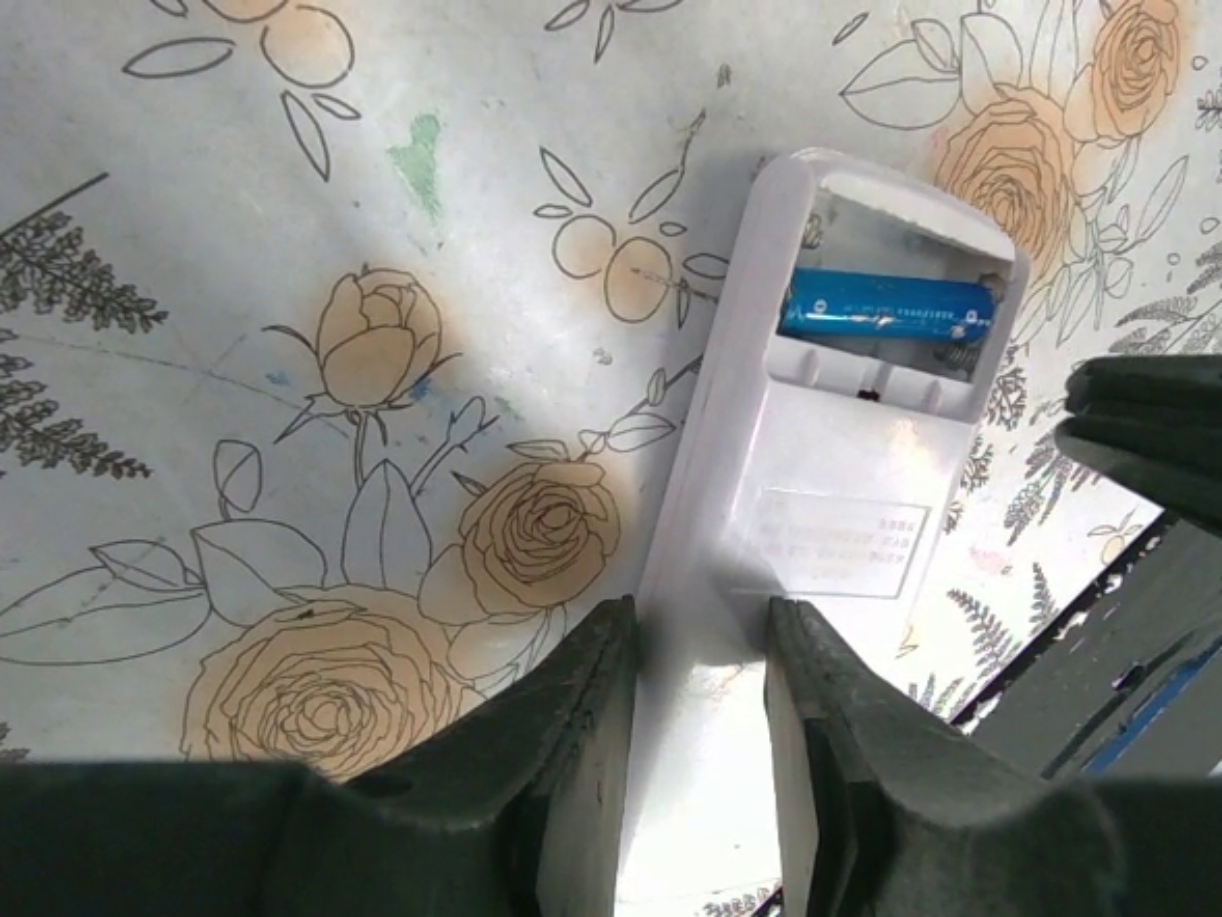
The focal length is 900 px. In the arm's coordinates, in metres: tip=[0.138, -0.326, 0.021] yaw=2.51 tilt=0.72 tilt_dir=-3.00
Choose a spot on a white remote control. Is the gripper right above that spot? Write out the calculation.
White remote control: at (818, 519)
Going straight down, the gripper lands at: (711, 619)
Error right in the picture ≈ 0.018 m
Error up in the picture ≈ 0.016 m
Picture right, in the arm's axes = (cos(yaw), sin(yaw)) = (cos(2.51), sin(2.51)) = (-0.807, 0.590)
Picture up, in the arm's axes = (-sin(yaw), cos(yaw)) = (-0.590, -0.807)
Move = error right × picture right + error up × picture up = 0.018 × (-0.807, 0.590) + 0.016 × (-0.590, -0.807) = (-0.024, -0.002) m
Target = tip + move = (0.138, -0.326) + (-0.024, -0.002) = (0.114, -0.328) m
Length of the move = √((-0.024)² + (-0.002)²) = 0.024 m
Lined up (within 0.02 m)? 0.024 ≥ 0.02, so no
